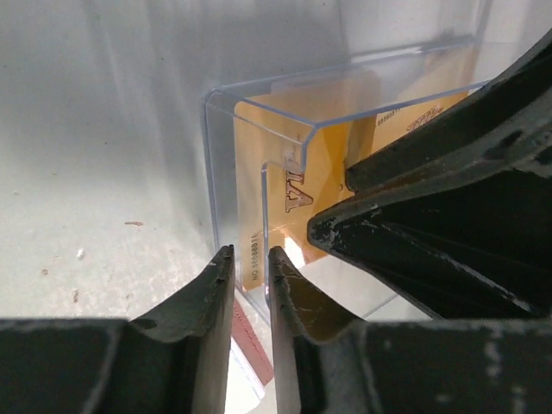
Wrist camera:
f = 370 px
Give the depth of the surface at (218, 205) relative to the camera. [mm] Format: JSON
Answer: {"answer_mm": 169}
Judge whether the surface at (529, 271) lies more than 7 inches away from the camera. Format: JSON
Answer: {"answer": false}
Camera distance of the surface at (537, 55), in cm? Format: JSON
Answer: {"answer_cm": 11.5}
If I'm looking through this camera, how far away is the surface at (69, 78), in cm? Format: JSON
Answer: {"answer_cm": 11.2}
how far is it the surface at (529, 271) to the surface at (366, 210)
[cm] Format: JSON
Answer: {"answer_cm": 4.8}
